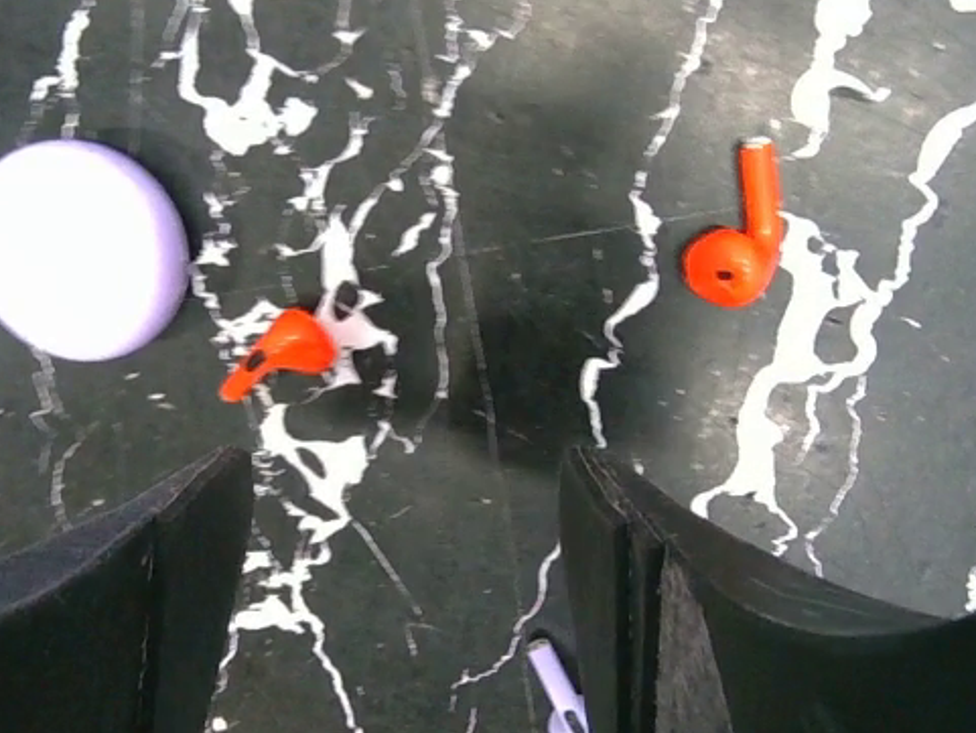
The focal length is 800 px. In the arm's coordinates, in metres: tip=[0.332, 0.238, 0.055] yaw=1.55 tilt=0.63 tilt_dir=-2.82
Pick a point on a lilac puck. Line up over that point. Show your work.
Lilac puck: at (76, 248)
Spot straight below the gripper: (448, 394)
Offset right in the image ≈ -0.076 m
Offset up in the image ≈ 0.034 m
Image right, in the arm's axes = (cos(yaw), sin(yaw)) = (cos(1.55), sin(1.55)) = (0.021, 1.000)
Image up, in the arm's axes = (-sin(yaw), cos(yaw)) = (-1.000, 0.021)
Move = offset right × image right + offset up × image up = -0.076 × (0.021, 1.000) + 0.034 × (-1.000, 0.021) = (-0.036, -0.075) m
Target = tip + move = (0.332, 0.238) + (-0.036, -0.075) = (0.296, 0.163) m
Length of the move = √((-0.036)² + (-0.075)²) = 0.083 m
Already lined up (within 0.02 m)? 0.083 ≥ 0.02, so no
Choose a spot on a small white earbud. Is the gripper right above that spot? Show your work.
Small white earbud: at (559, 705)
Spot straight below the gripper: (448, 394)
Offset right in the image ≈ 0.031 m
Offset up in the image ≈ -0.077 m
Image right, in the arm's axes = (cos(yaw), sin(yaw)) = (cos(1.55), sin(1.55)) = (0.021, 1.000)
Image up, in the arm's axes = (-sin(yaw), cos(yaw)) = (-1.000, 0.021)
Move = offset right × image right + offset up × image up = 0.031 × (0.021, 1.000) + (-0.077) × (-1.000, 0.021) = (0.078, 0.029) m
Target = tip + move = (0.332, 0.238) + (0.078, 0.029) = (0.410, 0.267) m
Length of the move = √(0.078² + 0.029²) = 0.083 m
Lined up (within 0.02 m)? 0.083 ≥ 0.02, so no
